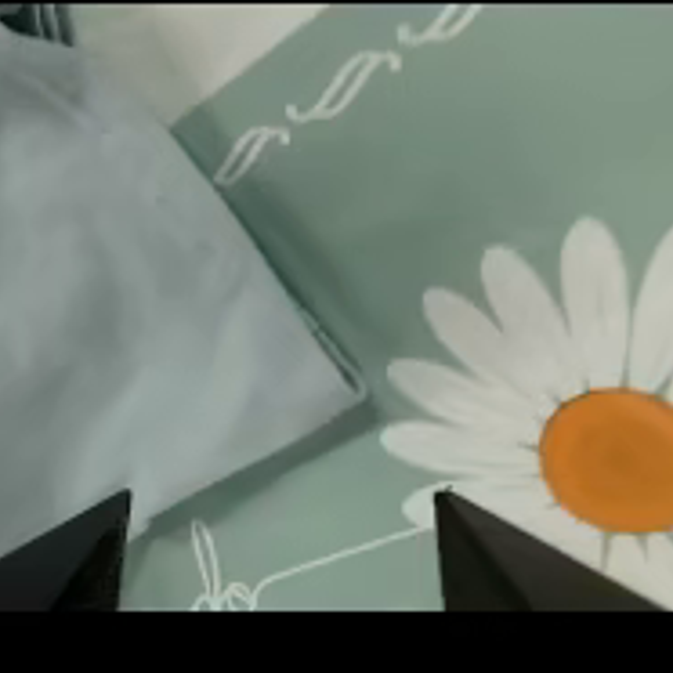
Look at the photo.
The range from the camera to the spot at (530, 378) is 220 millimetres.
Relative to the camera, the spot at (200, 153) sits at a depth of 242 millimetres.
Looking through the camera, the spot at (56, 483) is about 300 millimetres away.
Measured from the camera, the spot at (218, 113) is 237 millimetres away.
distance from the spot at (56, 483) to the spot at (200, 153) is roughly 138 millimetres
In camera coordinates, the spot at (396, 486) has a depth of 243 millimetres.
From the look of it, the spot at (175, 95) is 241 millimetres from the camera.
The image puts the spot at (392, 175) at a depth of 221 millimetres.
